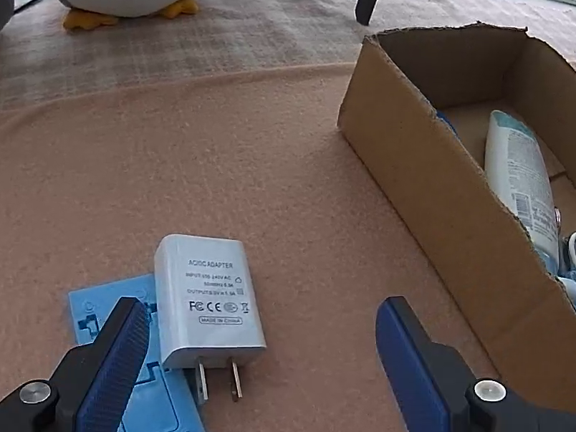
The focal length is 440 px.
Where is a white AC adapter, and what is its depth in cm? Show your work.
Position in the image: (205, 300)
Edges: (158, 320), (257, 312)
Span in pixels = sqrt((257 - 158)**2 + (320 - 312)**2) = 99 px
True span ~ 3.5 cm
Depth = focal length * true span / span in pixels = 440 * 3.5 / 99 = 15.6 cm
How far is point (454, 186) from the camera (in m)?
0.170
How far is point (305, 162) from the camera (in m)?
0.231
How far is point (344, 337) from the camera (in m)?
0.172
